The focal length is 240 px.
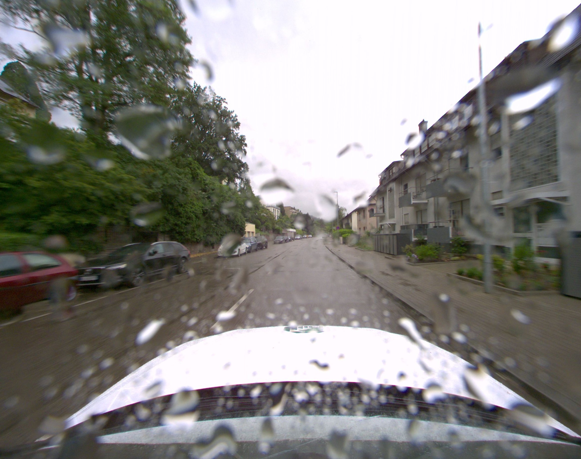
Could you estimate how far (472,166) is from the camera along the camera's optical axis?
514 inches

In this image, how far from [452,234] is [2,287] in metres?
16.8

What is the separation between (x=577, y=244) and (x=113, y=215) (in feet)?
48.1

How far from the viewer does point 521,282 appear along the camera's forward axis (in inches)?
233

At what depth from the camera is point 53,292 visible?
6.05 m

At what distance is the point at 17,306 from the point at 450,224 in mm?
16679

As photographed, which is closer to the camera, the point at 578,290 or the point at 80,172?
the point at 578,290

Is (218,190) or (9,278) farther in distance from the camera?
(218,190)

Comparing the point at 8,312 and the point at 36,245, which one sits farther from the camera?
the point at 36,245

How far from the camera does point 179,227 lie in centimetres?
1923

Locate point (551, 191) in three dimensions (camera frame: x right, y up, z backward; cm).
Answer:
(910, 131, -807)

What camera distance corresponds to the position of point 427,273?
831 centimetres

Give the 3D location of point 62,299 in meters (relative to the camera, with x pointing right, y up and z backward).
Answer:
(-5.67, -1.73, -6.27)

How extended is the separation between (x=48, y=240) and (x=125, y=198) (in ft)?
9.98

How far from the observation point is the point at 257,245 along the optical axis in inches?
1058

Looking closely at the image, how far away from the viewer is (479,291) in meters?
5.71

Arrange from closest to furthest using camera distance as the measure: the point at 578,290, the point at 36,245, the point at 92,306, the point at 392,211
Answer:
1. the point at 578,290
2. the point at 92,306
3. the point at 36,245
4. the point at 392,211

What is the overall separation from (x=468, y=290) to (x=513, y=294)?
2.83ft

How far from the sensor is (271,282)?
8148 mm

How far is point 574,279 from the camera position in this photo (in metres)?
4.65

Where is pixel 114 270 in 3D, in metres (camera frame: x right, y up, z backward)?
(-5.50, -1.30, -7.83)

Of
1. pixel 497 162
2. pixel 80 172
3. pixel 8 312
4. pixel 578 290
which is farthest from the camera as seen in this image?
pixel 497 162

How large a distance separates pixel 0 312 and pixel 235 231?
27.7 meters
